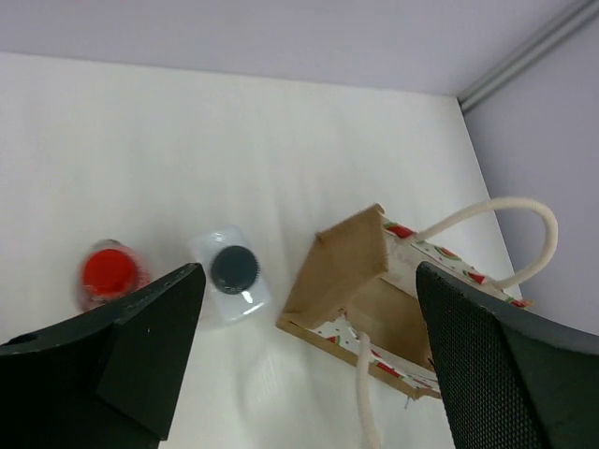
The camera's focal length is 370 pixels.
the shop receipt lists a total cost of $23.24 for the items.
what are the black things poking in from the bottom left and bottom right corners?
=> the gripper's fingers
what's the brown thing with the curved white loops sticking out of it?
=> it's an open cardboard carrier, like a paper bag or box, with white handles.
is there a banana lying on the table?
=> no, there's no banana in view.
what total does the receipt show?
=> $23.24
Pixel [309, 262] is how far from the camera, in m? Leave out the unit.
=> 0.483
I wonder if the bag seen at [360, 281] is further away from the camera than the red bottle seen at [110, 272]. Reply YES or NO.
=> YES
